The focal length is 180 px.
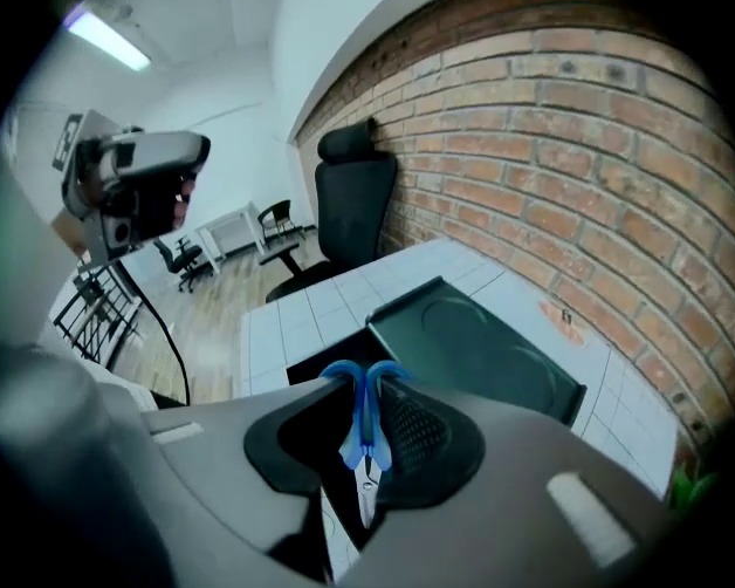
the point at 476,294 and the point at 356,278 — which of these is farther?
the point at 356,278

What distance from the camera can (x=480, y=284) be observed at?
351 millimetres

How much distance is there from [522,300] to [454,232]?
0.276 meters

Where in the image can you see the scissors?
[363,433]

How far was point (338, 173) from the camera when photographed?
2.391ft

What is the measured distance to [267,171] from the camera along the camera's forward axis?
2255mm

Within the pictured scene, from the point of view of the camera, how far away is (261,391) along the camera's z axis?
23.5 centimetres

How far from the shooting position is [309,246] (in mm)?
2431

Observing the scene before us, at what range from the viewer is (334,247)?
0.921 meters

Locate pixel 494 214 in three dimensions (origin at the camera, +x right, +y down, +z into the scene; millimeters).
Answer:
(302, -188, 349)

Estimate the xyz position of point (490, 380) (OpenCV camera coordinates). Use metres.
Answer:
(0.129, 0.090, 0.153)

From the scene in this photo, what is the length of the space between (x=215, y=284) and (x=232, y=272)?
0.297 metres

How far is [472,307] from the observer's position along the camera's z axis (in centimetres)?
22.4

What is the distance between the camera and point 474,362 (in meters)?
0.171

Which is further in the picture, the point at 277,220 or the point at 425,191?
the point at 277,220

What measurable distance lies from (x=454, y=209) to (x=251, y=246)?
335.7 centimetres

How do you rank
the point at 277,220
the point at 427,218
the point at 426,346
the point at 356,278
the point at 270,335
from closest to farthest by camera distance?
the point at 426,346
the point at 270,335
the point at 356,278
the point at 427,218
the point at 277,220

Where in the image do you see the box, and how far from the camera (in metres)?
[482,344], 0.183 metres

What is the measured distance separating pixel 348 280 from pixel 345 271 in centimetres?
51.5
